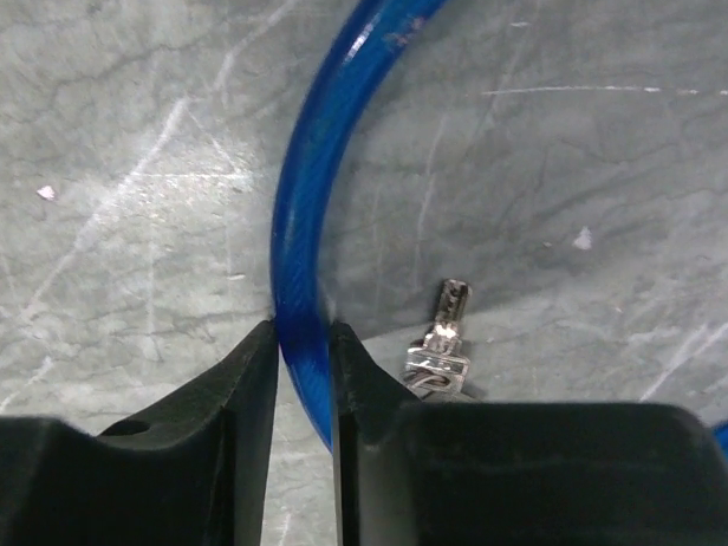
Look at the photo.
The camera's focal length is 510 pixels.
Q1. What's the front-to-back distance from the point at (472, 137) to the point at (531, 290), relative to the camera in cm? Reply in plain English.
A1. About 2.7 centimetres.

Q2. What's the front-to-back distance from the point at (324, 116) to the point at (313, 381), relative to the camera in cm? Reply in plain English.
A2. About 4.8 centimetres.

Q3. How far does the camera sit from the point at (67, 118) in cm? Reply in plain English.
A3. 11.1 centimetres.

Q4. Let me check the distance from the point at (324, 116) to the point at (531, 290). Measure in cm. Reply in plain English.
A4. Best guess: 7.4 centimetres.

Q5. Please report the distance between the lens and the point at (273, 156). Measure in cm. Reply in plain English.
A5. That's 11.7 centimetres.

